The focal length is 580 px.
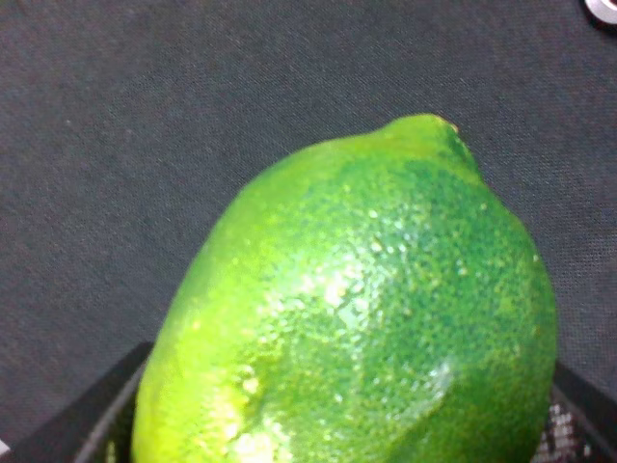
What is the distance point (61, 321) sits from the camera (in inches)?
12.52

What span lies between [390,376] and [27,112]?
11.61 inches

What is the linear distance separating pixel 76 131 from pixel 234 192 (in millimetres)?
90

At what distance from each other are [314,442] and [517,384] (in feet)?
0.101

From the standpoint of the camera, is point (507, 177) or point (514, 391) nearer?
point (514, 391)

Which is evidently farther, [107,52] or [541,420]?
[107,52]

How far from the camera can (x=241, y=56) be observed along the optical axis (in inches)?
11.81

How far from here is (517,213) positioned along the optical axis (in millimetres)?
296

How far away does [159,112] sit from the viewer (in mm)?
306

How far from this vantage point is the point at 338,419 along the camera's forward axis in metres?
0.077

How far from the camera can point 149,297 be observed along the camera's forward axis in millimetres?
314

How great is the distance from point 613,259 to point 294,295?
264 mm

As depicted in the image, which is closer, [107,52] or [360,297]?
[360,297]

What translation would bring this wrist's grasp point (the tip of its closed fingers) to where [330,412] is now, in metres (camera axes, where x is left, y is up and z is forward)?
(0.002, 0.007, -0.043)

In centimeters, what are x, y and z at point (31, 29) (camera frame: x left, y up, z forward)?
(14.4, 10.8, 30.8)

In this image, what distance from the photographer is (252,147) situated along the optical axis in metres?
0.304

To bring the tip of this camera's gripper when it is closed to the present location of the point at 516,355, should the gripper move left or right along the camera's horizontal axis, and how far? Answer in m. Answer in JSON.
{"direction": "right", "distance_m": 0.026}

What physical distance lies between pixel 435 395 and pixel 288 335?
0.021 m

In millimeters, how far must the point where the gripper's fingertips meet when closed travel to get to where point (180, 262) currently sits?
205

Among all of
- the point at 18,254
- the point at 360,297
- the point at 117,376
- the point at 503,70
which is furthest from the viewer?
the point at 18,254

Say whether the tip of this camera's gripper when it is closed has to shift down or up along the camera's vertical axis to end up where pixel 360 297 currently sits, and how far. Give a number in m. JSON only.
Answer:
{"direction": "up", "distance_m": 0.022}

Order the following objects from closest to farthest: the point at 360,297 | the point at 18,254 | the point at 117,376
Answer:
the point at 360,297 → the point at 117,376 → the point at 18,254

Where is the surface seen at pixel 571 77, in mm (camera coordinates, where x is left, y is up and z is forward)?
(-130, 77, 289)

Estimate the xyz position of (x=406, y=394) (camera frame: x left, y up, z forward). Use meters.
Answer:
(-0.013, -0.021, 0.077)

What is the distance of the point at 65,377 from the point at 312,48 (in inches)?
8.67

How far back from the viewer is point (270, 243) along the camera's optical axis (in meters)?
0.084

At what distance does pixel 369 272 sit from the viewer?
8.0 cm
